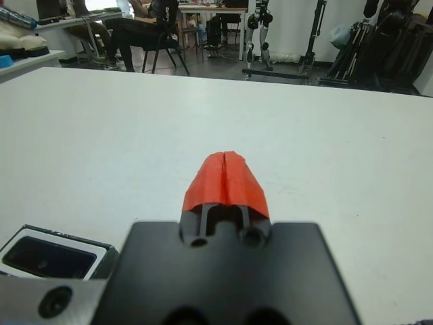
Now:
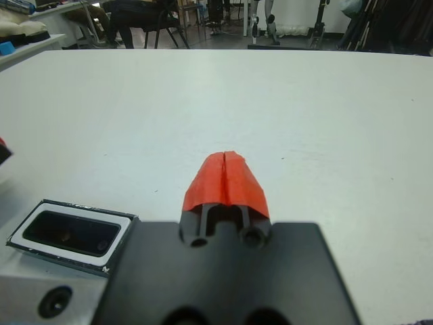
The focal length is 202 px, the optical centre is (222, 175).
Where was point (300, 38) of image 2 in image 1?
[292, 65]
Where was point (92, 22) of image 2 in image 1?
[93, 38]
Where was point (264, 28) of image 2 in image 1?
[259, 54]
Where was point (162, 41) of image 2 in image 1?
[160, 60]
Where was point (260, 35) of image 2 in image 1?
[254, 60]
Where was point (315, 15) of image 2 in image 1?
[306, 45]
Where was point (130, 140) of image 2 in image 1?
[116, 165]
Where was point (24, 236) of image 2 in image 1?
[3, 261]
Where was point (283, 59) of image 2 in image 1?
[269, 92]
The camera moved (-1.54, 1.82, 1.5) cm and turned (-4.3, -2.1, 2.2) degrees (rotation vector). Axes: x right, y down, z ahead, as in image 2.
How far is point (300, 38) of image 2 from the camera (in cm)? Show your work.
Same point in image 1: (292, 65)
Lens distortion: small
Corrected for the turn = (292, 65) rotated by (4.3, 2.1, -2.2) degrees = (299, 40)
Parallax in y = 40 - 38 = 2 px, too small to triangulate
Estimated depth: about 277.0 cm
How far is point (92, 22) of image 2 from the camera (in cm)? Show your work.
Same point in image 1: (93, 38)
Lens distortion: small
Corrected for the turn = (93, 38) rotated by (4.3, 2.1, -2.2) degrees = (91, 23)
Parallax in x = 91 - 92 = -1 px, too small to triangulate
Estimated depth: about 274.7 cm
